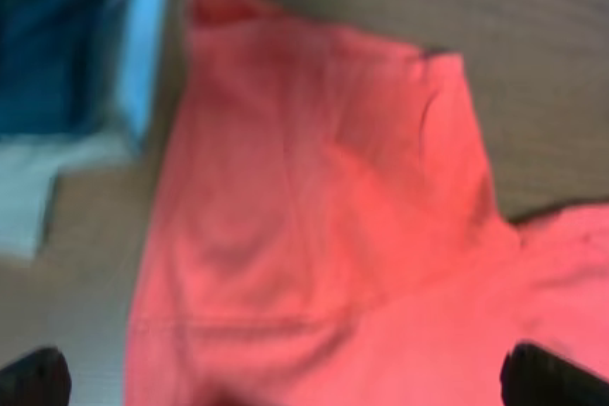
fingertips to the cloth at pixel (344, 288) along approach axis: 14 centimetres
hand lateral shift for the cloth at pixel (344, 288): Right by 3 centimetres
